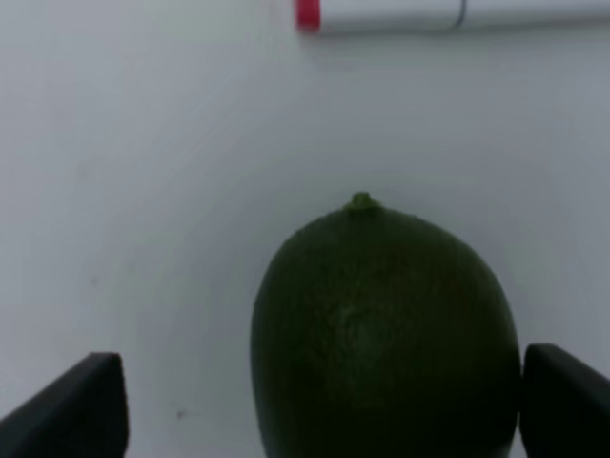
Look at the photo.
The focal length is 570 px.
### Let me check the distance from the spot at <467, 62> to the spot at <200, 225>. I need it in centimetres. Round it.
Around 8 cm, point to point.

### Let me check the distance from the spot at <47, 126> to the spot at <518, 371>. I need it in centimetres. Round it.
Around 12 cm, point to point.

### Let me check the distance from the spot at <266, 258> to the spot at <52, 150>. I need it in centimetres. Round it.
Around 6 cm, point to point.

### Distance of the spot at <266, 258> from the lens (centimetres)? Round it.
The spot at <266, 258> sits about 16 cm away.

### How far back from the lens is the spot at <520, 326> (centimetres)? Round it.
Depth: 17 cm.

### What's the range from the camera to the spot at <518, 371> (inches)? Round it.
4 in.

